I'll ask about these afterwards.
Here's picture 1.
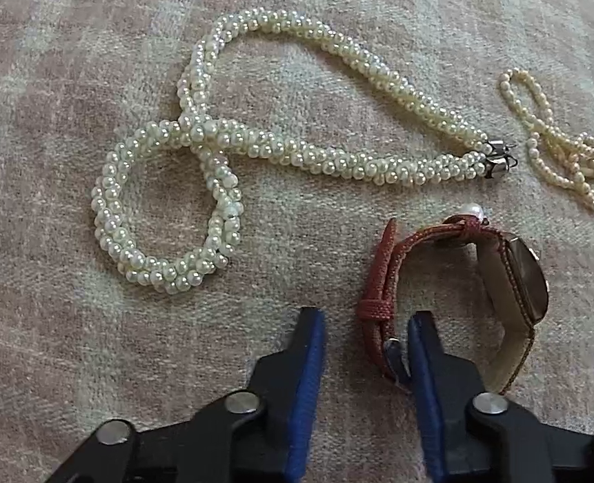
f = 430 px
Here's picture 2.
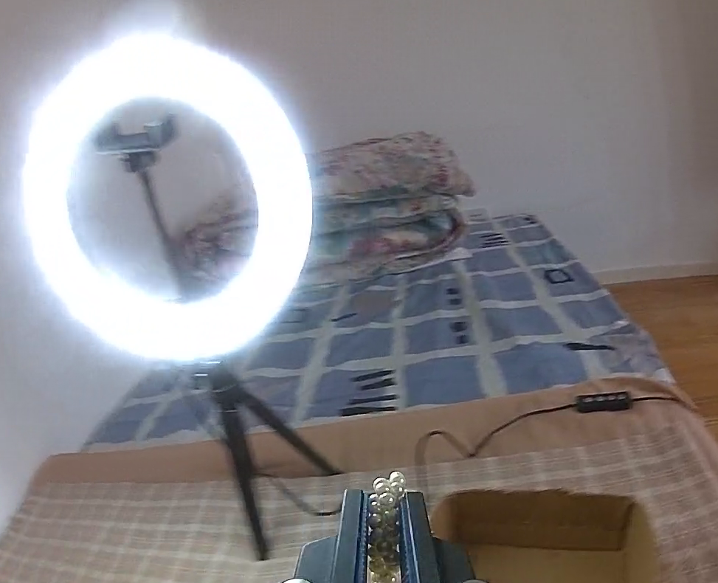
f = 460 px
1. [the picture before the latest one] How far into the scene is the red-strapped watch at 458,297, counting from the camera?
13.4cm
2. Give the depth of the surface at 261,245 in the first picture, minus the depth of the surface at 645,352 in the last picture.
-44.5cm
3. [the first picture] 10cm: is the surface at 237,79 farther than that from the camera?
yes
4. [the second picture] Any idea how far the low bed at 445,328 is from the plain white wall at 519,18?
115.9cm
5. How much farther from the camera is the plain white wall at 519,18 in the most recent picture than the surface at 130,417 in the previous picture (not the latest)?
114.7cm
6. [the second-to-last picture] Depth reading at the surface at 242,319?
12.1cm
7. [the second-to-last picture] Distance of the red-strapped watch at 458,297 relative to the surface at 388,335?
3.2cm
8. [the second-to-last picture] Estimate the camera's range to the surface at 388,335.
11.8cm
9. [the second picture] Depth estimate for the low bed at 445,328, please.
80.0cm
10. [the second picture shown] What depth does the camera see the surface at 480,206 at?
152.5cm
